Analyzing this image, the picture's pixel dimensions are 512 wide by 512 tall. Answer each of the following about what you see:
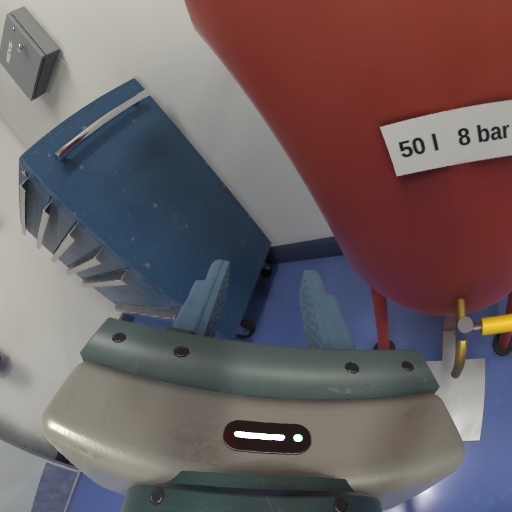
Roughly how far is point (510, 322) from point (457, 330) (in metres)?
0.062

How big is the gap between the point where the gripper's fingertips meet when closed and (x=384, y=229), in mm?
135

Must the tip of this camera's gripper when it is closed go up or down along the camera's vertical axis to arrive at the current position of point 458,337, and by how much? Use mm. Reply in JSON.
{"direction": "down", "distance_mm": 71}

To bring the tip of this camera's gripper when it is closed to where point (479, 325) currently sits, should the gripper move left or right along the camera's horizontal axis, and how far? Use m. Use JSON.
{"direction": "right", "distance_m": 0.222}

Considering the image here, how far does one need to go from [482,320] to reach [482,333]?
1.3cm

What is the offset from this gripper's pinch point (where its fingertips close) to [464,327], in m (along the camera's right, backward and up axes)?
(0.202, -0.023, -0.057)

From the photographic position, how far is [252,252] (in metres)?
0.982

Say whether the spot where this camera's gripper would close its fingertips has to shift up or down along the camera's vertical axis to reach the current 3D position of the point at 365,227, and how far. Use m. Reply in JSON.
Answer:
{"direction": "up", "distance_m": 0.044}

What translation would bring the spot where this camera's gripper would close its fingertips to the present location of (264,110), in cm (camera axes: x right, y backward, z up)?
(0.2, -5.7, 15.7)

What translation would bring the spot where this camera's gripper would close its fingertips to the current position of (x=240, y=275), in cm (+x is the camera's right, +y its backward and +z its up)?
(-6.2, -75.1, -5.6)

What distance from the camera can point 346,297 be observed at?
2.772 feet

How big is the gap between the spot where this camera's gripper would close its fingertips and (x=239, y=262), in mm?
758

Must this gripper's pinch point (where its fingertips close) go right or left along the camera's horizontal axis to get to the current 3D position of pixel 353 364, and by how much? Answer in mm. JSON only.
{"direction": "right", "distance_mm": 23}

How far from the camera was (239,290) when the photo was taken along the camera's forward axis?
90.1 centimetres

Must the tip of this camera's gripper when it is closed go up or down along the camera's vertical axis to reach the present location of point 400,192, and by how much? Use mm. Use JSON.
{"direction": "up", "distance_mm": 65}

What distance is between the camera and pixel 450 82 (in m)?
0.091

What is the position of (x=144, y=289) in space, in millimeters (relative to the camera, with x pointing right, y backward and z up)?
(-336, -711, -101)

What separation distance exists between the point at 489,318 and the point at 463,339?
36 millimetres

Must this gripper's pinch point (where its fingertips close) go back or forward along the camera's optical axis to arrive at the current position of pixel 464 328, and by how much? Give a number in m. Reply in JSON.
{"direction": "forward", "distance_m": 0.023}

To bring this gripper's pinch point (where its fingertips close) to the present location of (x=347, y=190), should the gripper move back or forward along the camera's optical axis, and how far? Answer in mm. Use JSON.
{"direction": "forward", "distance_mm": 53}
